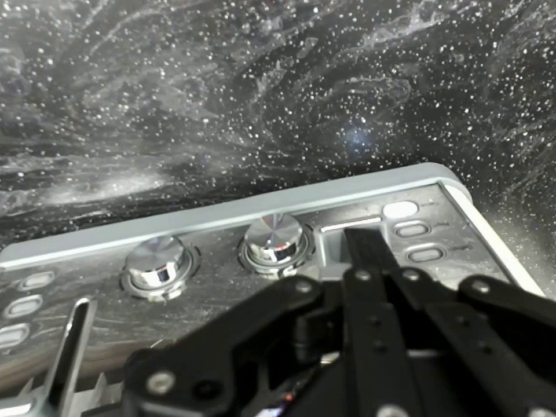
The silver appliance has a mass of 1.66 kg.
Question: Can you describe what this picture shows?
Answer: A black gripper reaches over a shiny silver appliance with two round knobs and several oval buttons, set on a dark speckled surface.

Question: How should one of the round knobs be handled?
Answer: Grip it gently around its rim and turn it slowly without pulling or forcing it.

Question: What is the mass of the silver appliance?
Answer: The silver appliance has a mass of 1.66 kg.

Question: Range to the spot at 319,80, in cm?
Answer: 21.6 centimeters

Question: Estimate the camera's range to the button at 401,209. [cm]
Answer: 21.5 centimeters

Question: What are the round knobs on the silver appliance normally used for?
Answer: They are normally turned to adjust a setting on the appliance.

